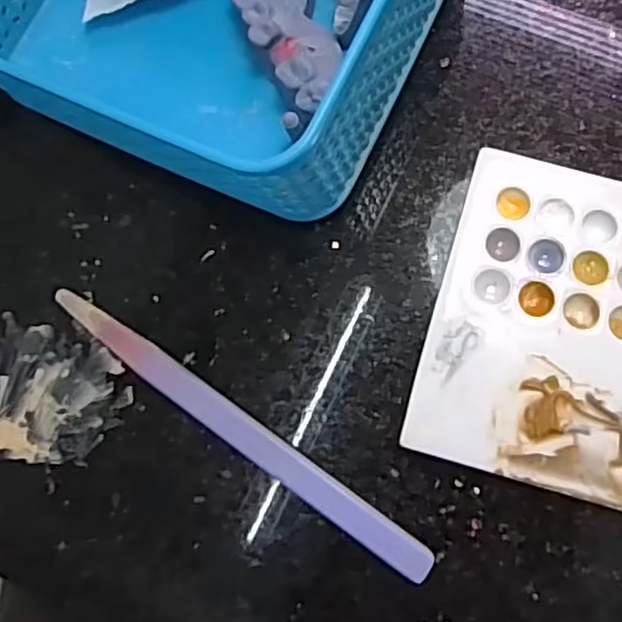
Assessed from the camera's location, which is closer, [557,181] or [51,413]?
[557,181]

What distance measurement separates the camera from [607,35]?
201 millimetres

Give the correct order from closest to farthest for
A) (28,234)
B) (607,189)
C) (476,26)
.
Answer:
(607,189) → (476,26) → (28,234)

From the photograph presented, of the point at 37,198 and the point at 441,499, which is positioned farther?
the point at 37,198

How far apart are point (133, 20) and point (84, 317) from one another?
0.332ft

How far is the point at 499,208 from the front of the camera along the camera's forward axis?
194 millimetres

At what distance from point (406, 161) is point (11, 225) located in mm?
132

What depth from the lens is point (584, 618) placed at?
0.631ft

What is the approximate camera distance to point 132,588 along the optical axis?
0.219 meters

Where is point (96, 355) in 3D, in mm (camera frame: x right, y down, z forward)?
(-65, 12, 226)

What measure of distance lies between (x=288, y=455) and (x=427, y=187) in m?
0.093

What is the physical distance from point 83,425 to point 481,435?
122 millimetres

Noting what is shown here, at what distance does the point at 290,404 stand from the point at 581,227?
4.15 inches

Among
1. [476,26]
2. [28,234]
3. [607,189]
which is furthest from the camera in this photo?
[28,234]

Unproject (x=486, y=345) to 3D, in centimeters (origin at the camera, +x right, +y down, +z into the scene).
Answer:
(5.2, 1.0, 19.1)

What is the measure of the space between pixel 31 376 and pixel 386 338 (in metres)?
0.111

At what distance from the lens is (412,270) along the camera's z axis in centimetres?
20.9

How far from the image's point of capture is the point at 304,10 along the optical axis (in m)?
0.204

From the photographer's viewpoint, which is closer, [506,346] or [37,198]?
[506,346]

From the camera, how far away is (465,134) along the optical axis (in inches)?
8.22

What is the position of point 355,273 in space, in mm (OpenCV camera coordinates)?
(15, -13, 213)

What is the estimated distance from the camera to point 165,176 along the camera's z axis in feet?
0.736

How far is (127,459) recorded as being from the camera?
0.730 feet
